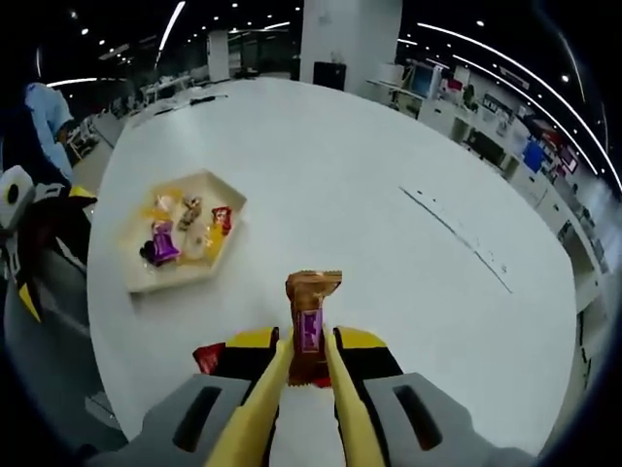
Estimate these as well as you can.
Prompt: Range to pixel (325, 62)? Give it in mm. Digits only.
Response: 1841

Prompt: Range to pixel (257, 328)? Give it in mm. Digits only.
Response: 192

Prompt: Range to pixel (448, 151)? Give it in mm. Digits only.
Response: 547

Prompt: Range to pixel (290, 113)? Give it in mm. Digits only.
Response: 599

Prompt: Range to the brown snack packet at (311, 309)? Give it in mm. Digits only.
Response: 127

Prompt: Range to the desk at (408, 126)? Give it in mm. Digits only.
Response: 637

